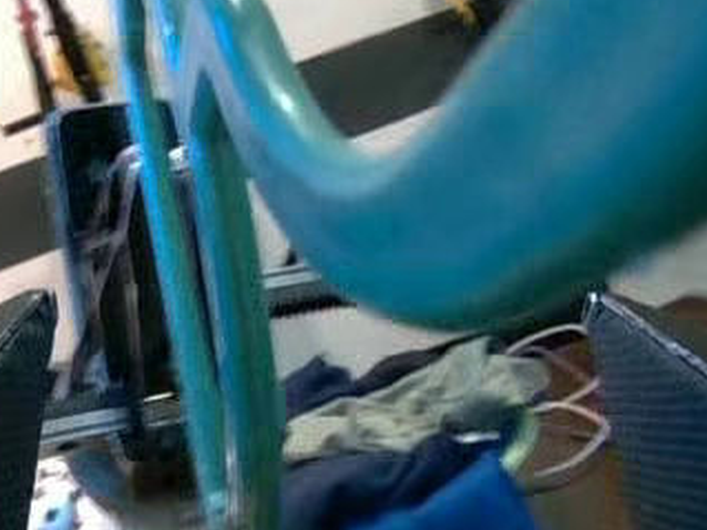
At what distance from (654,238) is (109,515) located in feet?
0.785

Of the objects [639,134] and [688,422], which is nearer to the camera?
[639,134]

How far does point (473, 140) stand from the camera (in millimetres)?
69

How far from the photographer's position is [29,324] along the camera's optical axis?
9.8cm

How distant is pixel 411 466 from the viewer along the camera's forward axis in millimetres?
571

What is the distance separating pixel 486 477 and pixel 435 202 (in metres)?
0.500

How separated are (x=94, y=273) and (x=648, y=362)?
18.2 centimetres

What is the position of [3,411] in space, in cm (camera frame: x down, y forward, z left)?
(1.4, 8.6, 3.5)

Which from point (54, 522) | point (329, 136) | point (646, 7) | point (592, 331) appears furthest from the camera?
point (54, 522)

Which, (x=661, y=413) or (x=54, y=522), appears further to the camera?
(x=54, y=522)

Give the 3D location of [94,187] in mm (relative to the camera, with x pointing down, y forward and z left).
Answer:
(-24, 267, 80)

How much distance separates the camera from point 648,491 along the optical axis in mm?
101

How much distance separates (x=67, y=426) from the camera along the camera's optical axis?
235 millimetres

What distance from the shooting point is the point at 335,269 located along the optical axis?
0.262 ft

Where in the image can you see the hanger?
(205, 349)

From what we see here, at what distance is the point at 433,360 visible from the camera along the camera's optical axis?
744 mm

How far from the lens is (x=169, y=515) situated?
264 mm

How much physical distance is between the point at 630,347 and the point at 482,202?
0.138ft
